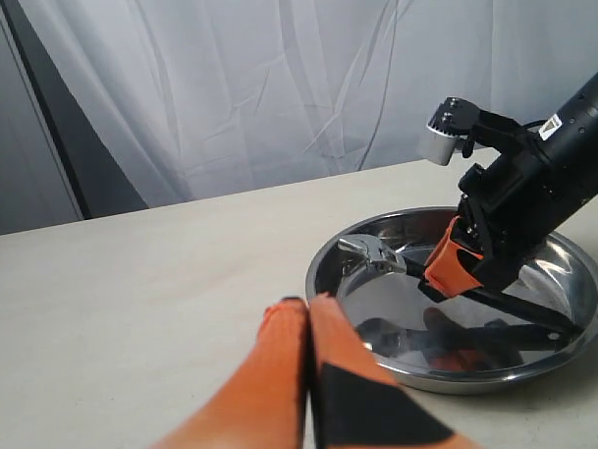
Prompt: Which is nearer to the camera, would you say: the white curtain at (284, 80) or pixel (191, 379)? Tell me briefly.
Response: pixel (191, 379)

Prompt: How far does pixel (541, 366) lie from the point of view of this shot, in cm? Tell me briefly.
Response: I'd say 33.0 cm.

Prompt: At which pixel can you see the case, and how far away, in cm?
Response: I can't tell, because I don't see any case.

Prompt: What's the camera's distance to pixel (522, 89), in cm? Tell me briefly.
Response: I'd estimate 76.2 cm.

